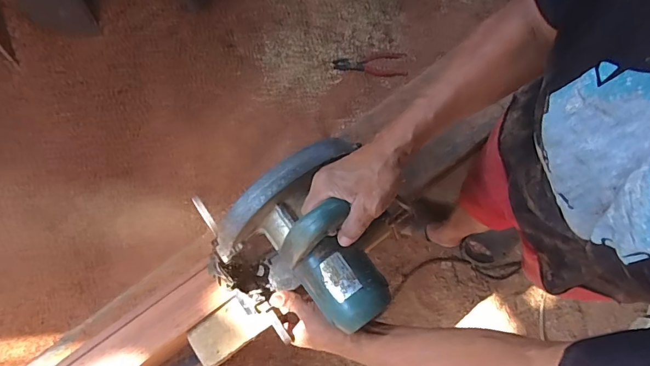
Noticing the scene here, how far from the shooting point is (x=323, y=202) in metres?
0.466

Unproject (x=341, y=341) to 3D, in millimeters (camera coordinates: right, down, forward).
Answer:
(21, 204, 543)

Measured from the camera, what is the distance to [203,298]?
0.606 metres

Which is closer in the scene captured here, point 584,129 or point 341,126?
point 584,129

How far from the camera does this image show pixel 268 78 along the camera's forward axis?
109.2 centimetres

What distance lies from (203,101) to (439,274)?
88.4cm

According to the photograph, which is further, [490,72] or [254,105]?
[254,105]

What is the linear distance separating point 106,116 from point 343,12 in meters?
0.660

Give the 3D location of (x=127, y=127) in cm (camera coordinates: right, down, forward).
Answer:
(-47.2, -13.3, 100.8)

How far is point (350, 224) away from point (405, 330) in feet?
0.538

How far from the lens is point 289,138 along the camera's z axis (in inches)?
41.53

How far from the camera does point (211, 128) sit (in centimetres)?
103.9

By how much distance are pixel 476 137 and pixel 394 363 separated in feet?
1.455

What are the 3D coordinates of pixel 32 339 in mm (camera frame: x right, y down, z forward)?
(-651, 348, 939)

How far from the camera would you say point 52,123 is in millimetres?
962

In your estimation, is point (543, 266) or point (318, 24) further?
point (318, 24)

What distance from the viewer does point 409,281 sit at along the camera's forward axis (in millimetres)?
1354

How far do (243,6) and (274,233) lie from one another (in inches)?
29.14

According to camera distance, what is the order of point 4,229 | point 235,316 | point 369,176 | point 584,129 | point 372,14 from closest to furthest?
point 584,129, point 369,176, point 235,316, point 4,229, point 372,14

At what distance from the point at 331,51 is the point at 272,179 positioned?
73.1 cm

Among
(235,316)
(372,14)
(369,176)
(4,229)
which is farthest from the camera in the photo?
(372,14)

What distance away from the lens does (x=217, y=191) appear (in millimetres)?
1022

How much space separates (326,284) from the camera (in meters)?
0.516
